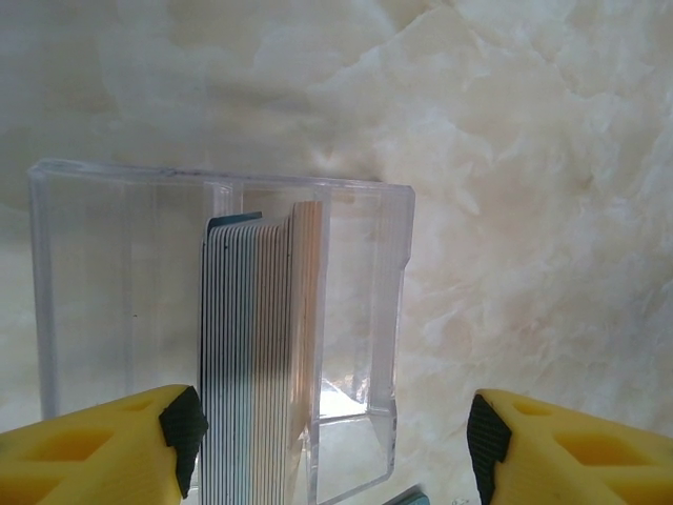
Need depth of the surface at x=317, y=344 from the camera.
6.7 inches

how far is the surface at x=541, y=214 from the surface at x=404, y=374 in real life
4.5 inches

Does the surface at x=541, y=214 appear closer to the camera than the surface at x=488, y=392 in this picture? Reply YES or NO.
NO

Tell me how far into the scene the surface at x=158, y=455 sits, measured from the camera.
2.9 inches

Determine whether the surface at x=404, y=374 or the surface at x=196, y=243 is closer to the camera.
The surface at x=196, y=243

